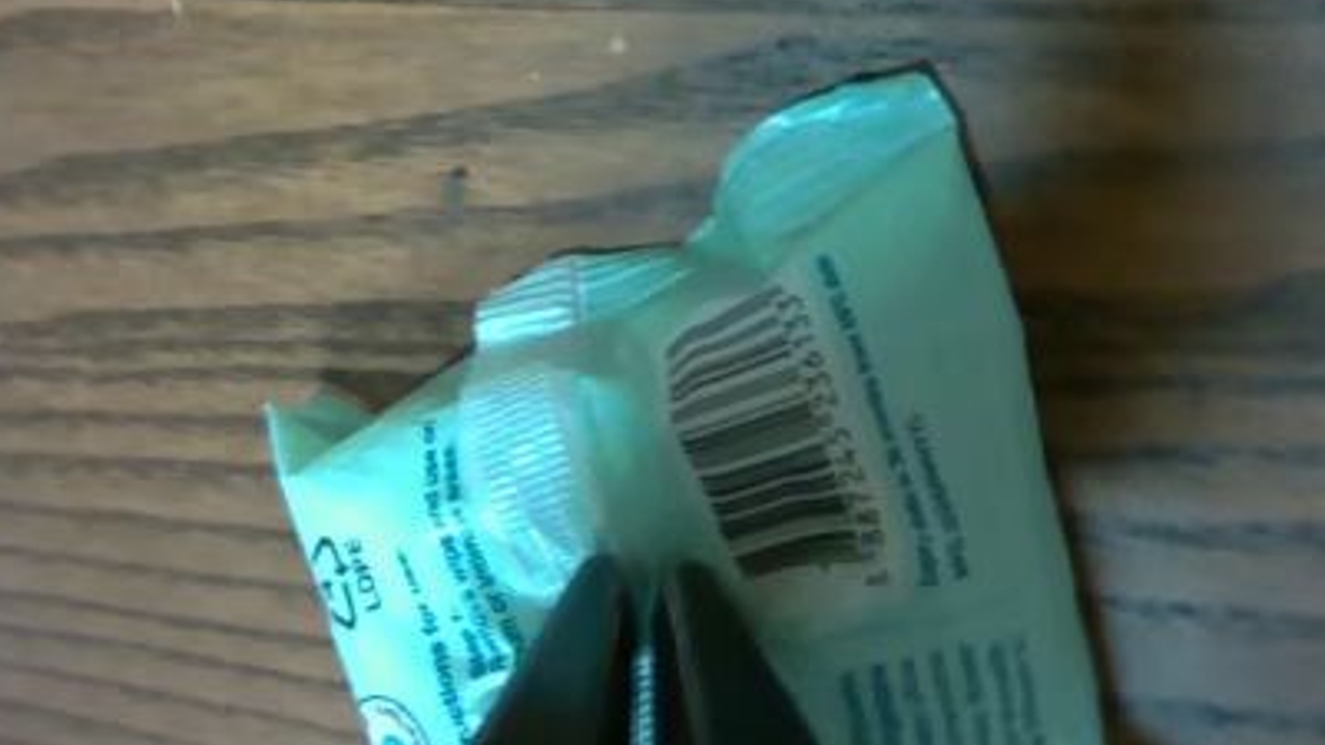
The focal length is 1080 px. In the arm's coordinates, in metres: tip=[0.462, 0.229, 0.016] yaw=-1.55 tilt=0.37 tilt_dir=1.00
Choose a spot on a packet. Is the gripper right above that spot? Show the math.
Packet: at (915, 564)
Spot straight below the gripper: (708, 496)
Offset right in the image ≈ 0.023 m
Offset up in the image ≈ 0.008 m (measured in the arm's xy plane; from this camera angle, the point appears below the landing spot)
Image right, in the arm's axes = (cos(yaw), sin(yaw)) = (cos(-1.55), sin(-1.55)) = (0.021, -1.000)
Image up, in the arm's axes = (-sin(yaw), cos(yaw)) = (1.000, 0.021)
Move = offset right × image right + offset up × image up = 0.023 × (0.021, -1.000) + 0.008 × (1.000, 0.021) = (0.008, -0.023) m
Target = tip + move = (0.462, 0.229) + (0.008, -0.023) = (0.470, 0.206) m
Length of the move = √(0.008² + (-0.023)²) = 0.024 m
Lined up (within 0.02 m)? 0.024 ≥ 0.02, so no
